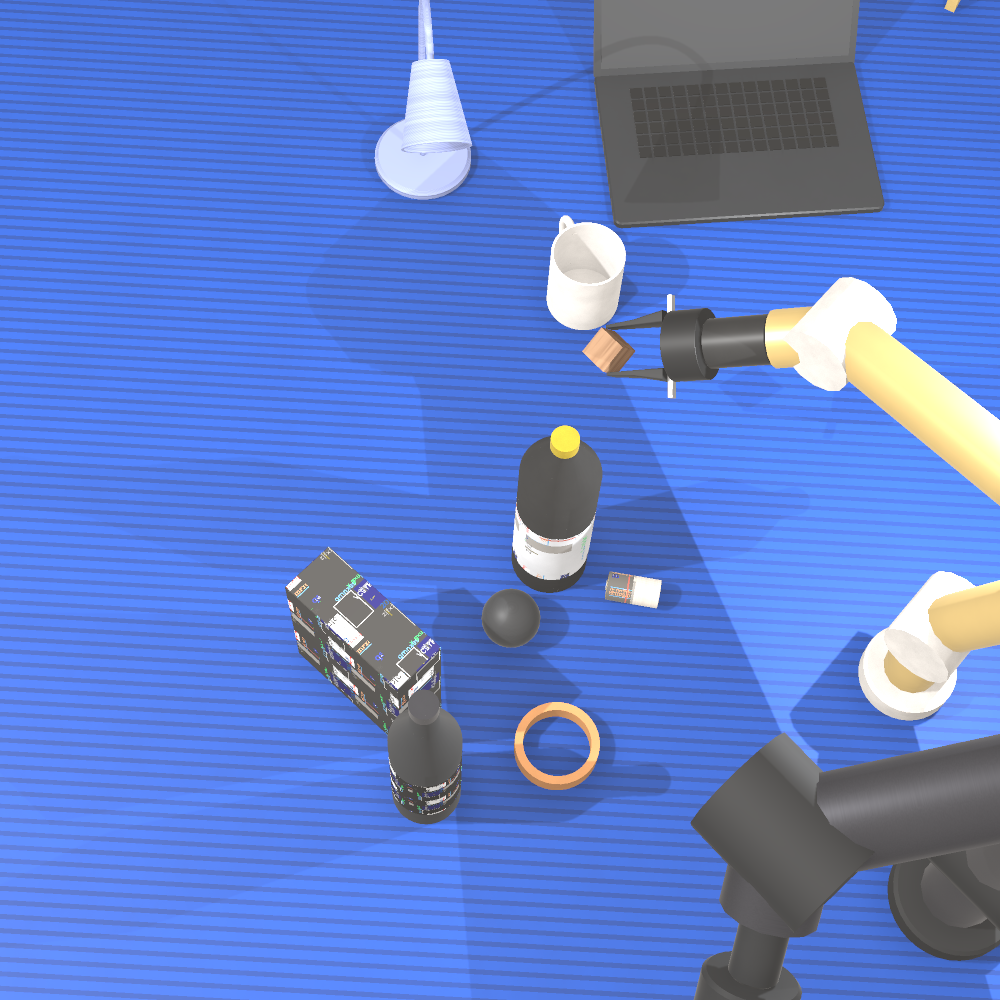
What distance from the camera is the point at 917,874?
6.284 feet

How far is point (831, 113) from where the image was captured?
2.360 m

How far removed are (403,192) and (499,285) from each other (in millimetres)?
179

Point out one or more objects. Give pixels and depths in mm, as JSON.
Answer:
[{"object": "ball", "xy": [511, 618], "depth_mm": 1993}, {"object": "mug", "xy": [585, 264], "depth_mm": 2249}]

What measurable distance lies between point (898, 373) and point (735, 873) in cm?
58.7

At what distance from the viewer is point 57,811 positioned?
195.2cm

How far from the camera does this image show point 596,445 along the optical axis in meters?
2.159

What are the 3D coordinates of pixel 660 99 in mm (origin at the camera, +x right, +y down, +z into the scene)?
(212, -529, 2362)

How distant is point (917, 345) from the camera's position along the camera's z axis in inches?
87.82

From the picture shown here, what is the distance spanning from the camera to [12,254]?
2.248m

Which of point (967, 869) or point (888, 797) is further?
point (967, 869)

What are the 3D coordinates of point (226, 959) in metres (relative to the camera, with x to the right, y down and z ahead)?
(-0.289, 0.486, 1.891)

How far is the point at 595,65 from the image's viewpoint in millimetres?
2367

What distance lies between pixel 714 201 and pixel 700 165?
0.189 ft

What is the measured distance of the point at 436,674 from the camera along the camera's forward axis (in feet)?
6.207

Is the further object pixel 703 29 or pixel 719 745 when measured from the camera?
pixel 703 29

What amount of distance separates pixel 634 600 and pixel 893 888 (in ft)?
1.394
